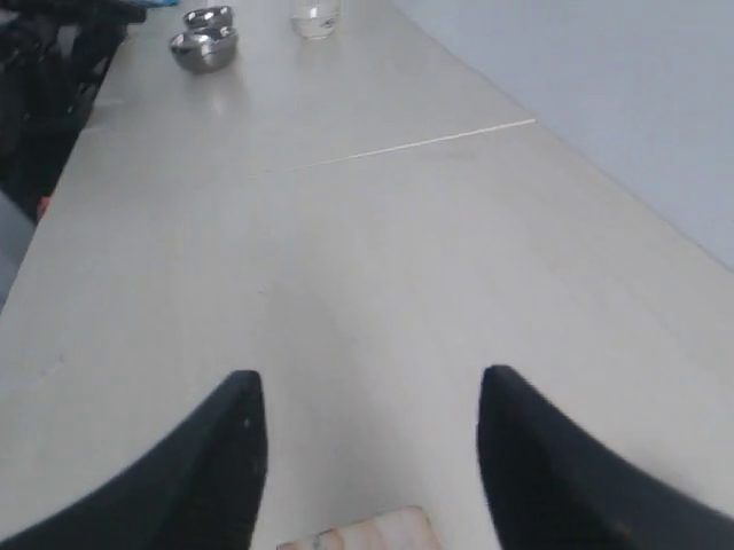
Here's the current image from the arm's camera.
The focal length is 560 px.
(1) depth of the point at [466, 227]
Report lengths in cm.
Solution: 63.6
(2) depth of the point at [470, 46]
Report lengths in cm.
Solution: 104.0
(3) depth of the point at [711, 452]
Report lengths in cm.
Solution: 39.0
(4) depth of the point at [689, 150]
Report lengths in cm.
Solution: 56.1
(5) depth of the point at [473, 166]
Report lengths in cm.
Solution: 74.8
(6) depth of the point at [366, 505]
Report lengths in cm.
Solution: 38.7
